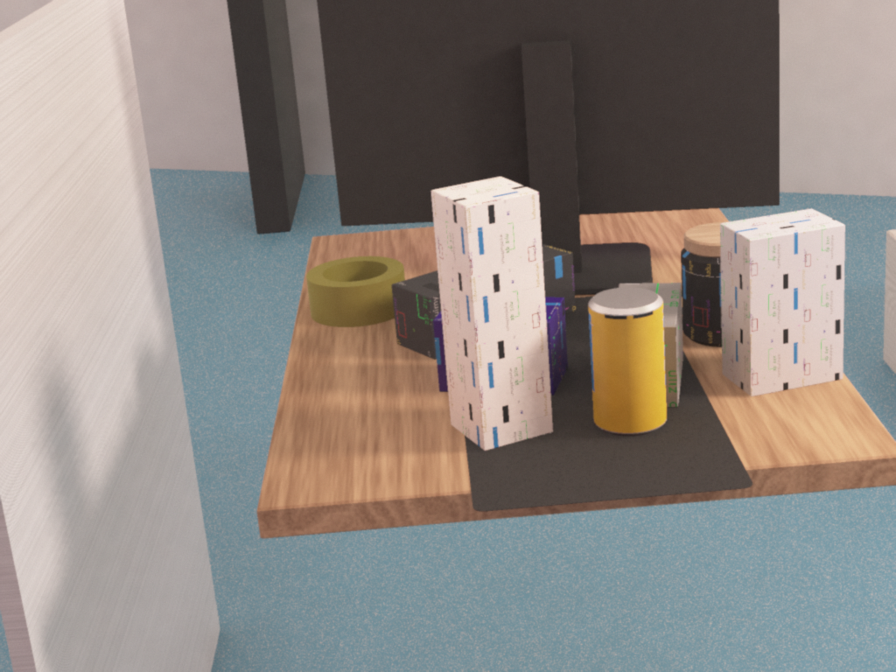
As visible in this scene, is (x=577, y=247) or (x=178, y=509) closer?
(x=577, y=247)

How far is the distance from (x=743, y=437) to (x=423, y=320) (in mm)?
386

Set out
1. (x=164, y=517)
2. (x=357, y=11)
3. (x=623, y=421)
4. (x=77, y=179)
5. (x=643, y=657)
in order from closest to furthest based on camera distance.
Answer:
(x=623, y=421) < (x=77, y=179) < (x=357, y=11) < (x=164, y=517) < (x=643, y=657)

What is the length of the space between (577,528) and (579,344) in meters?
0.951

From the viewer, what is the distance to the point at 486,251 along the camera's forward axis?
4.153 feet

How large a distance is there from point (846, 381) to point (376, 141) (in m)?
0.634

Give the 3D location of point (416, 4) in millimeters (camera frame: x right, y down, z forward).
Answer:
(-35, -378, 1681)

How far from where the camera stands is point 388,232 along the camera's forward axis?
79.15 inches

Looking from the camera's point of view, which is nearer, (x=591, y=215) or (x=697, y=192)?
(x=697, y=192)

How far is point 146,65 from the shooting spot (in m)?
5.039

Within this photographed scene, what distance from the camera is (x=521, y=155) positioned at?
5.679 feet

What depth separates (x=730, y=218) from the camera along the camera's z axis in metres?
4.055

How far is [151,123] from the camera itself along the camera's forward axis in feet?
16.785

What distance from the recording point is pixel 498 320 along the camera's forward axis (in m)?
1.291

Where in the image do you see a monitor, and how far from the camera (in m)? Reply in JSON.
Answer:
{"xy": [555, 110], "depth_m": 1.681}

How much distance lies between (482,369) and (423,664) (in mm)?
923

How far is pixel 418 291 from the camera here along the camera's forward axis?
1542mm

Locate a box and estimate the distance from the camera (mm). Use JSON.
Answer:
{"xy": [782, 301], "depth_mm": 1367}

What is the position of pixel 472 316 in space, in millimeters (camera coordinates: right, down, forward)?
(22, -17, 1282)
